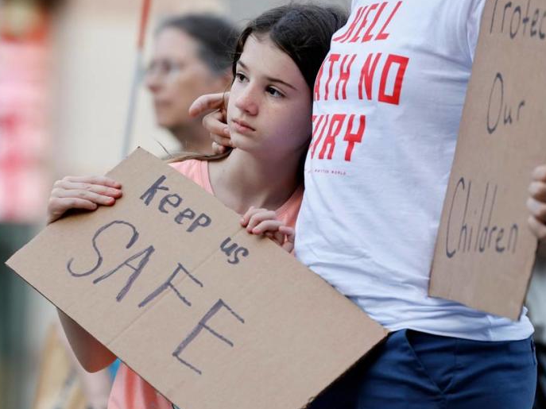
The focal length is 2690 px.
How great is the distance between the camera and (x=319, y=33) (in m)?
5.45

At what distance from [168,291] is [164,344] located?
0.16 metres

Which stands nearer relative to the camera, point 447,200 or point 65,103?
point 447,200

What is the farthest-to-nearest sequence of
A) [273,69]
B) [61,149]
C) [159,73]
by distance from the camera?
1. [61,149]
2. [159,73]
3. [273,69]

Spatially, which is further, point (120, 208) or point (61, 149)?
point (61, 149)

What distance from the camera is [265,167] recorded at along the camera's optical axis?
5497 millimetres

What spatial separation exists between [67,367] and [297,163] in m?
2.75

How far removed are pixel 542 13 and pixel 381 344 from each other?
0.72m

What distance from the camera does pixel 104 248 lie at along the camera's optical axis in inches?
206

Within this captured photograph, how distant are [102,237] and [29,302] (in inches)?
494

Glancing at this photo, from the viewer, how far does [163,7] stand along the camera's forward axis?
1654 cm

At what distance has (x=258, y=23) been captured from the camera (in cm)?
555

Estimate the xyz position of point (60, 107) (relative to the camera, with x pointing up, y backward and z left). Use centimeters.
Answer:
(65, -1787, 142)

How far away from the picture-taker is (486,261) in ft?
14.7

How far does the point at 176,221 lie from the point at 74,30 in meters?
12.4

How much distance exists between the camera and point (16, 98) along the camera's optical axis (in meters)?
18.7

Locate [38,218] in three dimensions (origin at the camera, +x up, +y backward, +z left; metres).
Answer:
(-0.09, -17.99, 1.57)

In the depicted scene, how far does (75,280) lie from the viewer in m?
5.16

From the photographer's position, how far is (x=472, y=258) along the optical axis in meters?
4.52

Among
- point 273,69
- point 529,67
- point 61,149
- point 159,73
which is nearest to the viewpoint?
point 529,67

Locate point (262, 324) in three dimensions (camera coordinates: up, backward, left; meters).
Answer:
(-0.22, -4.91, 0.02)

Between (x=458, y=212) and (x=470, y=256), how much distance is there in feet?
0.42
